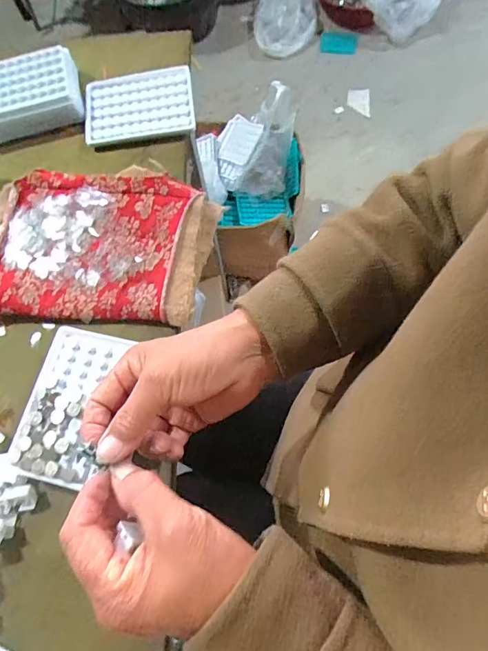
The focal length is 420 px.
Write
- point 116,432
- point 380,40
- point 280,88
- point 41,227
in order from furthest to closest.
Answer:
point 380,40 > point 280,88 > point 41,227 > point 116,432

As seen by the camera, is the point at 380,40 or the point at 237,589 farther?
the point at 380,40

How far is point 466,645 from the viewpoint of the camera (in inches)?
7.02

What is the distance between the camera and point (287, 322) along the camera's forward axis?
0.274 m

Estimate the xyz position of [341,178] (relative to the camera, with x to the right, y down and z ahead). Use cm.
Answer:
(35.4, -53.2, 151.2)

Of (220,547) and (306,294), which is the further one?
(306,294)

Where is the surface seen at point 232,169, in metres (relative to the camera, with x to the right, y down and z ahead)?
(-0.026, -0.353, 0.943)

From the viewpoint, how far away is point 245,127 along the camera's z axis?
0.936 m

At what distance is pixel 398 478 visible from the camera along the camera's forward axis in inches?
7.79

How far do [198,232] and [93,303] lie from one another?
5.07 inches

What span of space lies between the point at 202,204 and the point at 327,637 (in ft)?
1.246

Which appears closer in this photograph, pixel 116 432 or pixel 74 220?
pixel 116 432

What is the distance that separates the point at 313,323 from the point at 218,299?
785mm

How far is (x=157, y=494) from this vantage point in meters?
0.235

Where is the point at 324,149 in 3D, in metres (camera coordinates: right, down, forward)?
(0.280, -0.609, 1.440)

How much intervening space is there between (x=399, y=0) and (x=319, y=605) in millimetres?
1780

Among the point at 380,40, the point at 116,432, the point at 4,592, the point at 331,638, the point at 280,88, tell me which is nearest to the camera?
the point at 331,638

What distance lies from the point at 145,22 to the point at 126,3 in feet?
0.250

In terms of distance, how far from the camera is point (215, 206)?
1.488 ft

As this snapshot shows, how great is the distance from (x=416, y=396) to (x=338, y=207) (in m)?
1.195

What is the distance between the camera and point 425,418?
193 millimetres

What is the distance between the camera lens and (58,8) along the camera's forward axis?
1.554 meters

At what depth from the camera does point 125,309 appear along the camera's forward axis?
0.405m
